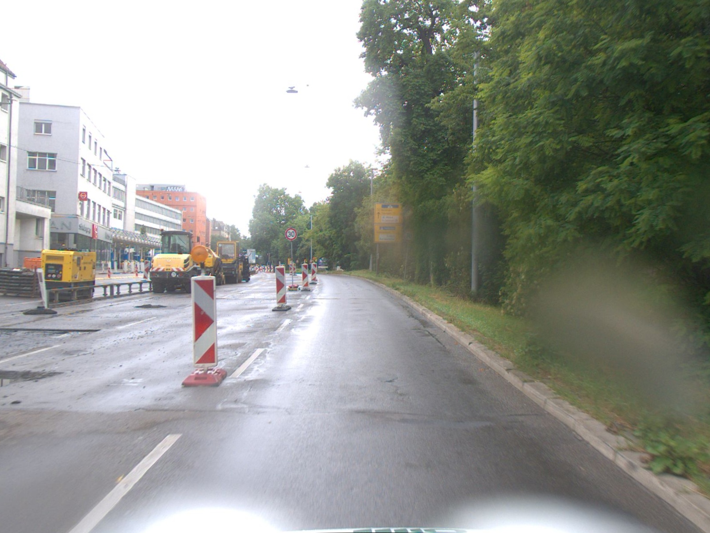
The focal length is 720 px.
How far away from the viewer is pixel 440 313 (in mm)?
18040

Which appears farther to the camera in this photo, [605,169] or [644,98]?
[605,169]

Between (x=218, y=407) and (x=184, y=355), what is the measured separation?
163 inches

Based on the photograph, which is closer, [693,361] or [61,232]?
[693,361]

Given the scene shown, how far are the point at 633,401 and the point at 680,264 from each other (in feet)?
23.1

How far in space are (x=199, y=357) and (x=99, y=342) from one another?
449 centimetres

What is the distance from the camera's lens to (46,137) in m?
76.9

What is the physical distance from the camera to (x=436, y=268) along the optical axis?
3793 centimetres

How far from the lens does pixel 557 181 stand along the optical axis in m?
12.5

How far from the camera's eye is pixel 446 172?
156ft

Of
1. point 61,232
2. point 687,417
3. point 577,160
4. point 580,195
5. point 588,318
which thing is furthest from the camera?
point 61,232

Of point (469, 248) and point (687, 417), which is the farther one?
point (469, 248)

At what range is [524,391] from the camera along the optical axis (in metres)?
8.18

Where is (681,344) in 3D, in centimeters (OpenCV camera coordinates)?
(495, 113, 1076)

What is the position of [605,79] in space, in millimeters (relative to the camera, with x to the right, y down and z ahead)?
(3816, -2710, 10785)

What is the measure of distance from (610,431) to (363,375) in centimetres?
389

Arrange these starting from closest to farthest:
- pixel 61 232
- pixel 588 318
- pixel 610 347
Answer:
pixel 610 347
pixel 588 318
pixel 61 232

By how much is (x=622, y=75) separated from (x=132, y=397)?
8.12 meters

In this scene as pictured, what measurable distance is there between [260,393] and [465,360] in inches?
150

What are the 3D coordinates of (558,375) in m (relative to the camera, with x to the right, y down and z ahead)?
(2.29, 1.18, 8.03)

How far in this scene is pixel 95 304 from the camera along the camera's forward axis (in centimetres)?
2196

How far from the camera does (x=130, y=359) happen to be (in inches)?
420

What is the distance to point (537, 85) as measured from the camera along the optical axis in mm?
12088
